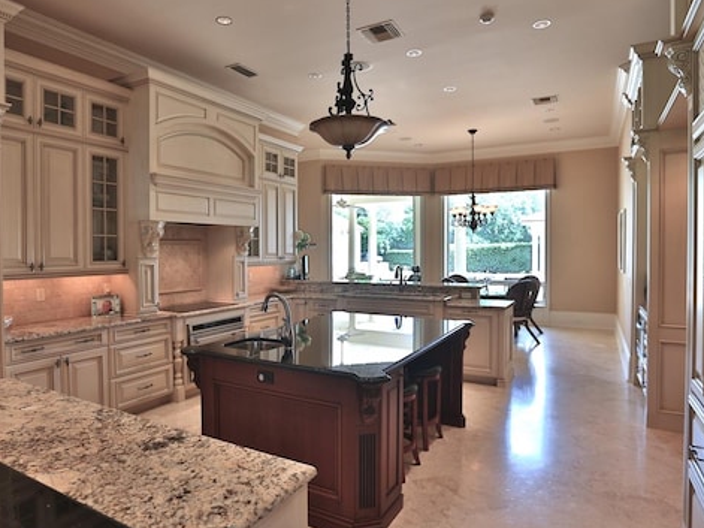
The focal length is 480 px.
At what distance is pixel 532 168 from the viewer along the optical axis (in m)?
9.18

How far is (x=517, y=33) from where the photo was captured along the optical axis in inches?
169

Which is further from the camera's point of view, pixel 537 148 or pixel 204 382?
pixel 537 148

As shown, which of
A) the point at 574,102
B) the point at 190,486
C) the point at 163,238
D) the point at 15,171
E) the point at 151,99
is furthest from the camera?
the point at 574,102

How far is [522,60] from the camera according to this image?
494cm

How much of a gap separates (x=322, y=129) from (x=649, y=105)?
2955mm

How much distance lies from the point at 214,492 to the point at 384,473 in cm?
172

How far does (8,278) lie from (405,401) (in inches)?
120

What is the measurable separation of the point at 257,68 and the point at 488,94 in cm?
287

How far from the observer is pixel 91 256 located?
13.2ft

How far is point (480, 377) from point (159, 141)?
4.00 m

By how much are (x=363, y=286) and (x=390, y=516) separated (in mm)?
3358

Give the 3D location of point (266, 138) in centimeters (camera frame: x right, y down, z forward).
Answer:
(-107, -156, 594)

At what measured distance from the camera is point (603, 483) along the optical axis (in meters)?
3.16

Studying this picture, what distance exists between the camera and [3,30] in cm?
313

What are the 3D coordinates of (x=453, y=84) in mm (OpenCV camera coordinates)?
(1131, -2033, 5612)

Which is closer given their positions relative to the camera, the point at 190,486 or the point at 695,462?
the point at 190,486

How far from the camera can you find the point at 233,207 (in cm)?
517

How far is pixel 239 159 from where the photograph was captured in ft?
17.5

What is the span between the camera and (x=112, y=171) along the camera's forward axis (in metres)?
4.25

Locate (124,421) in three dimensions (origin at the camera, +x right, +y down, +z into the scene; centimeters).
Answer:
(-71, 49, 146)

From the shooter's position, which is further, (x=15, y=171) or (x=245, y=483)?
(x=15, y=171)

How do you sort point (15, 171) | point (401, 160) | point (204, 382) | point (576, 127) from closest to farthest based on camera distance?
point (204, 382)
point (15, 171)
point (576, 127)
point (401, 160)
